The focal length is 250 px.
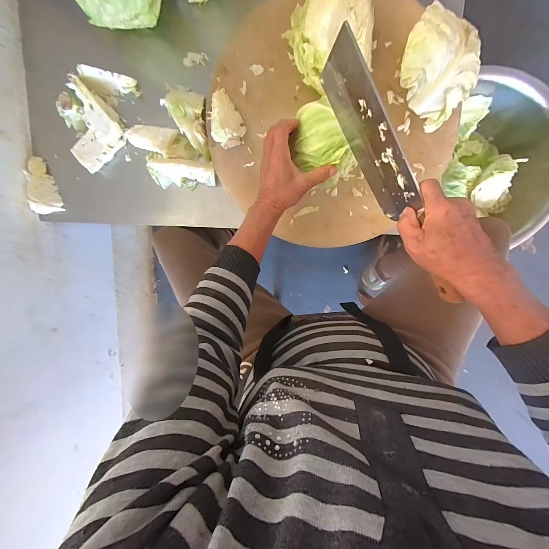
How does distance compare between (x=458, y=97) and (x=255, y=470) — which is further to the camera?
(x=458, y=97)

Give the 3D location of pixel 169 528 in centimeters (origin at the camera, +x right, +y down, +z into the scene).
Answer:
(-5.4, 13.0, 13.0)

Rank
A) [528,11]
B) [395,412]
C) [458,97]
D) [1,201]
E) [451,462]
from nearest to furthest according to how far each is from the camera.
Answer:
1. [451,462]
2. [395,412]
3. [458,97]
4. [1,201]
5. [528,11]

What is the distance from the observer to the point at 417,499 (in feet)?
0.480

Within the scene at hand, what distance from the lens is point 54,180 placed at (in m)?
0.521

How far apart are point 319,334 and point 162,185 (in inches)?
16.21

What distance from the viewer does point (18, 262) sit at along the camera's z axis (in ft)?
1.626

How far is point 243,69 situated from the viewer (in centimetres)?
43.5

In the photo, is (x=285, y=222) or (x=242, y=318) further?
(x=285, y=222)

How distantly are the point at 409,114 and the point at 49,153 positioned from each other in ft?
2.275

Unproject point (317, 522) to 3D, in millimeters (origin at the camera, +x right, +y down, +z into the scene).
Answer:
(23, 129, 132)

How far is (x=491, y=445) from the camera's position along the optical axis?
19.6 centimetres

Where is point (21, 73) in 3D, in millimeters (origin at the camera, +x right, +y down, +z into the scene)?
(-493, -391, 493)

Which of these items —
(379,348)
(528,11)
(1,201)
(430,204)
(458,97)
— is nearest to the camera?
(430,204)

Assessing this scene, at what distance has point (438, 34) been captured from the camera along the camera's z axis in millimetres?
344

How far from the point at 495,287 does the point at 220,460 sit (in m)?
0.277

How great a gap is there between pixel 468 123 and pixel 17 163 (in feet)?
3.785

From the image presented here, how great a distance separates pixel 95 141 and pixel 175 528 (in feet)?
1.954

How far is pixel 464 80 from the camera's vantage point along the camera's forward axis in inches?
14.87

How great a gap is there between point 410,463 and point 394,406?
0.174 feet

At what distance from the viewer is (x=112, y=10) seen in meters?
0.392

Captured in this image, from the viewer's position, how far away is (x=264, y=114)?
446mm

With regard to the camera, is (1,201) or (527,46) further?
(527,46)
